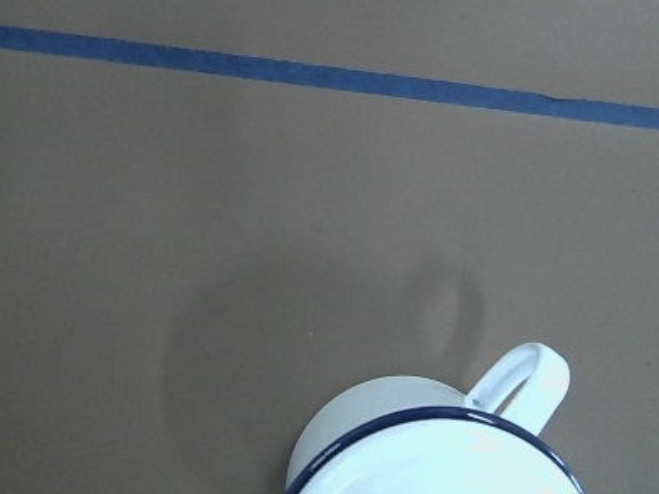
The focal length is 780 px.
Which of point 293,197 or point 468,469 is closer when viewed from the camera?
point 468,469

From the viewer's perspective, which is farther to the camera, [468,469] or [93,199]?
[93,199]

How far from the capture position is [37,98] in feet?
1.115

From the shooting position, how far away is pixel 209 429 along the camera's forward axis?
343 millimetres

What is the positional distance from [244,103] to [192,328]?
100 mm

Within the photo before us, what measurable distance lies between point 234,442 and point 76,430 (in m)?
0.067

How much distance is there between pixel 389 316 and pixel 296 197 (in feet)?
0.218

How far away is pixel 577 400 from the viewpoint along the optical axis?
1.143 feet

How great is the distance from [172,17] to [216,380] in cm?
15.8

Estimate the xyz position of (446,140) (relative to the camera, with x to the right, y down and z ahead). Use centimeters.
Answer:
(5.2, -4.8, 34.5)

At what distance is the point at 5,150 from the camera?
13.38 inches

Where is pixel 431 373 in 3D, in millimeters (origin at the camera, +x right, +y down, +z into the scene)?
(45, 56, 346)

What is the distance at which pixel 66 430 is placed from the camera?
0.341m

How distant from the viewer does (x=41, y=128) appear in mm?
340

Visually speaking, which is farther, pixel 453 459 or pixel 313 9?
pixel 313 9

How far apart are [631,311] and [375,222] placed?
12.3cm

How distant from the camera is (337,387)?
345 millimetres

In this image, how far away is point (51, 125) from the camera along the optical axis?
0.340 meters

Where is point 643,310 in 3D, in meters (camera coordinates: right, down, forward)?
(0.143, 0.029, 0.349)

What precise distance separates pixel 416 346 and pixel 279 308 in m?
0.063

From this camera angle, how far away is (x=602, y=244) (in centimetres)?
34.8
